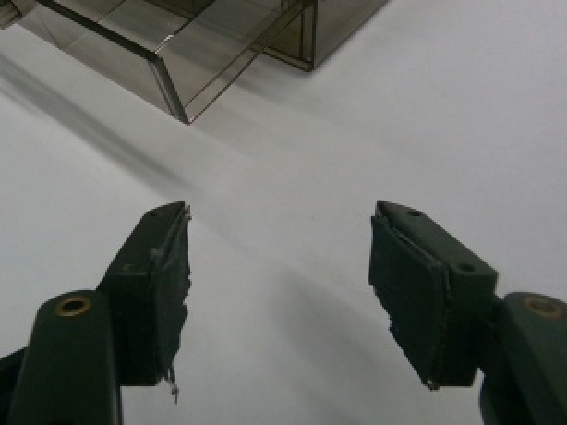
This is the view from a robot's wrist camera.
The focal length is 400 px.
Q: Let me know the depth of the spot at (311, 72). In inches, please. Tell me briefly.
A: Maybe 7.8 in.
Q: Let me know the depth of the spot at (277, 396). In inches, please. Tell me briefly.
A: Maybe 4.9 in.
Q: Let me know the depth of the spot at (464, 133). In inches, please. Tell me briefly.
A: Maybe 6.9 in.
